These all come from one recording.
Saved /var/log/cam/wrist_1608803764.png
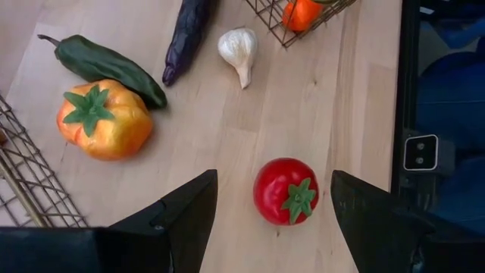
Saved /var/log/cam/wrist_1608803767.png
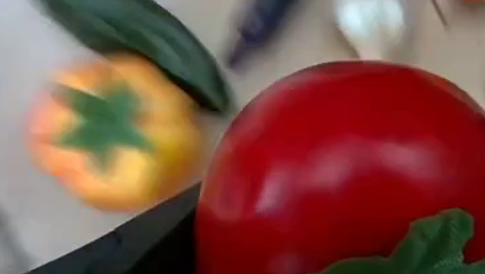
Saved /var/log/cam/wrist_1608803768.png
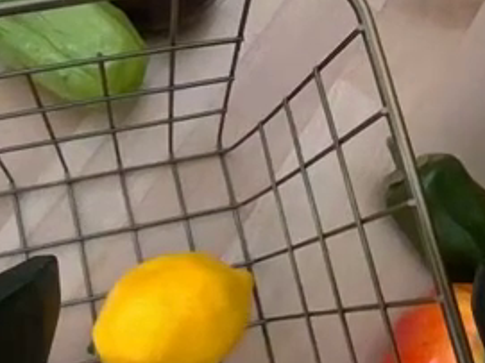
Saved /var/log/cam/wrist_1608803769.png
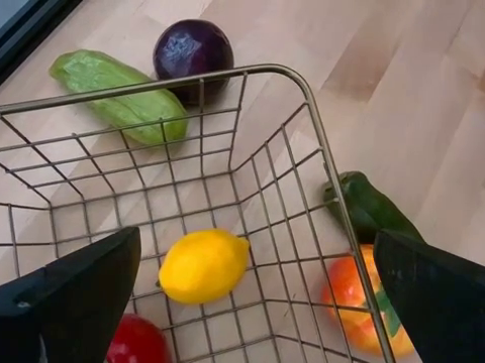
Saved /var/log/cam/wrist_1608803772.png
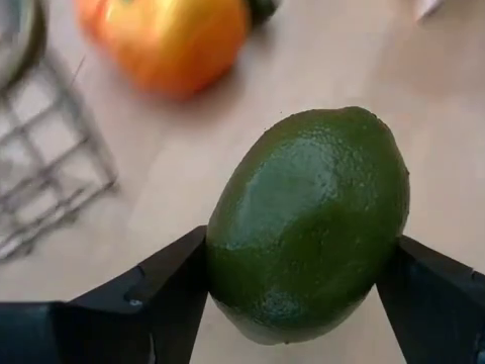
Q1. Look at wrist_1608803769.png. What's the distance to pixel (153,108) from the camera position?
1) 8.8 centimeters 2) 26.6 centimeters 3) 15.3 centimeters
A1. 2

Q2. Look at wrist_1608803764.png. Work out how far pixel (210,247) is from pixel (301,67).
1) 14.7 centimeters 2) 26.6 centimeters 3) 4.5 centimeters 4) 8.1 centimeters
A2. 2

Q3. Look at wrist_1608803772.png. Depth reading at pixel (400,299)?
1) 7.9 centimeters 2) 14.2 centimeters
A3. 1

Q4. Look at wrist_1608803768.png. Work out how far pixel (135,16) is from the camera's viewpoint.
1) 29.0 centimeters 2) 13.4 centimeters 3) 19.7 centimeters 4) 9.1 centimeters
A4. 1

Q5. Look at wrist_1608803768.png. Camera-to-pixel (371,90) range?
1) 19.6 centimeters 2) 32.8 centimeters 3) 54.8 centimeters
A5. 2

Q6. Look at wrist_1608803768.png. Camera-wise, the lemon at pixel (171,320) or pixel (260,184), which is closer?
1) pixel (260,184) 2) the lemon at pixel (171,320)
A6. 2

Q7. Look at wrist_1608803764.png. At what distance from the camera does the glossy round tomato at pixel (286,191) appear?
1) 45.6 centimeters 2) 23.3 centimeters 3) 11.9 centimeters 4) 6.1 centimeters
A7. 2

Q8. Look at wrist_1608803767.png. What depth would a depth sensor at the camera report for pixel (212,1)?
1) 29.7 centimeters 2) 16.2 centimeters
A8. 1

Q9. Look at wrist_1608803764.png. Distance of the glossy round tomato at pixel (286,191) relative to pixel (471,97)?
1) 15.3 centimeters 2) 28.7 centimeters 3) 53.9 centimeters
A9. 3

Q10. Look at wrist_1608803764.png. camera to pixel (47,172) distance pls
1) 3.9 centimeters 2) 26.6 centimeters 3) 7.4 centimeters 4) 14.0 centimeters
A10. 2

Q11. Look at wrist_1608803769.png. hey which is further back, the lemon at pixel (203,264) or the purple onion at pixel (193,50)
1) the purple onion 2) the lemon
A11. 1

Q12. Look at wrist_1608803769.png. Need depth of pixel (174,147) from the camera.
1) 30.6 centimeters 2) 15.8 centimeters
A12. 1

